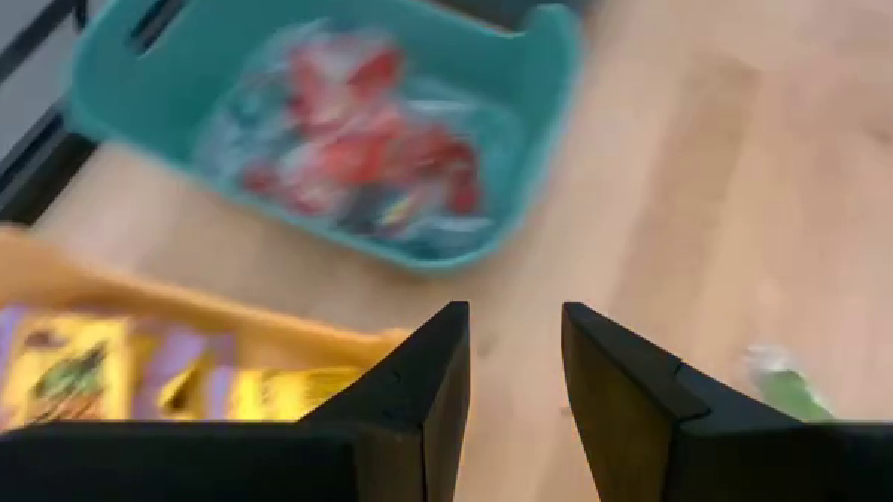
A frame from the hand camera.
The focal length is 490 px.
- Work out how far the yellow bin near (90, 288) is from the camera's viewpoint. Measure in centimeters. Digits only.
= 21
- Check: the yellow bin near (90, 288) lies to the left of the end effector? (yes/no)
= yes
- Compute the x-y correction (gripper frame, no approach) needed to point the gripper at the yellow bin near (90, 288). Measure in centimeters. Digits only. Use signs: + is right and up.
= [-18, -4]
